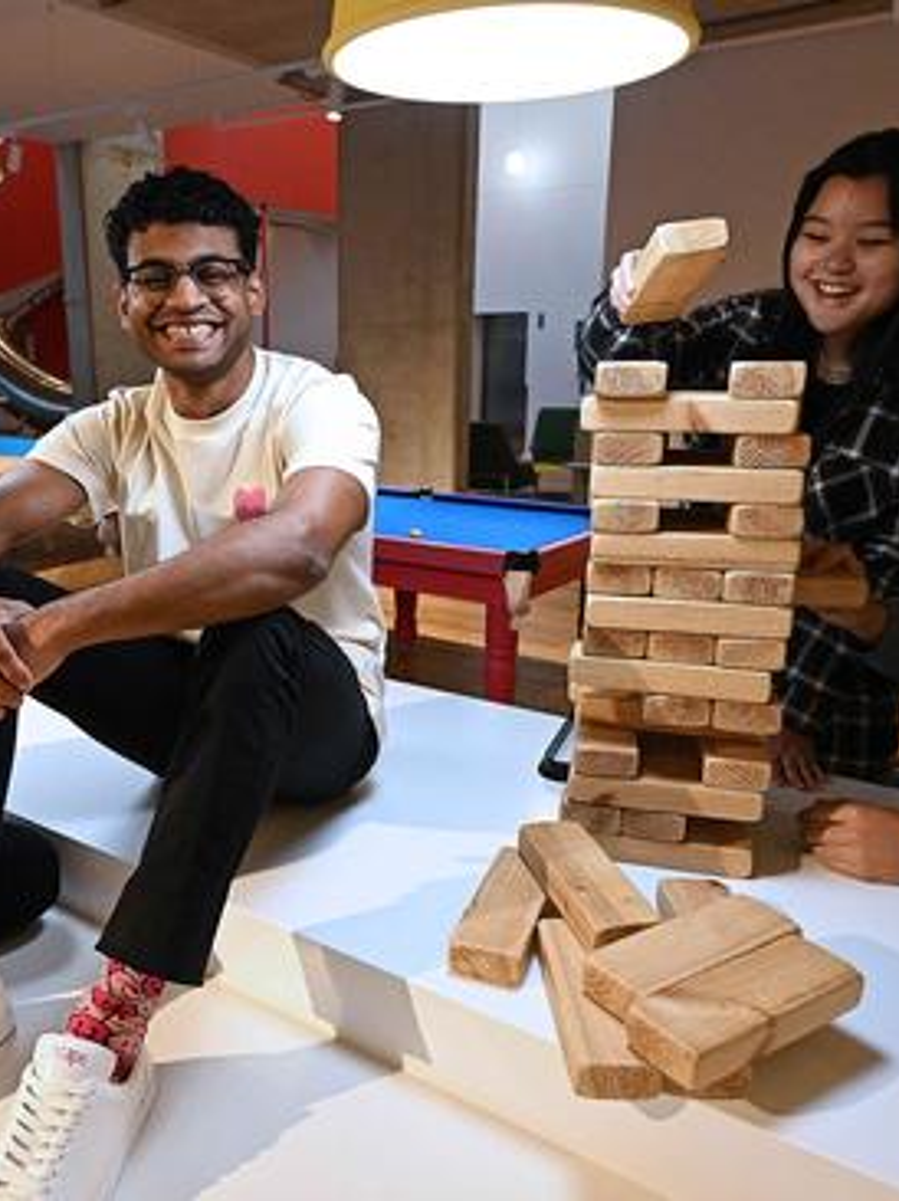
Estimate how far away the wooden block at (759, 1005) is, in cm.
114.7
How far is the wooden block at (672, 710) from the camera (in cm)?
147.4
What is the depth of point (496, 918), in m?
1.402
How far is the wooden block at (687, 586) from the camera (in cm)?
142.3
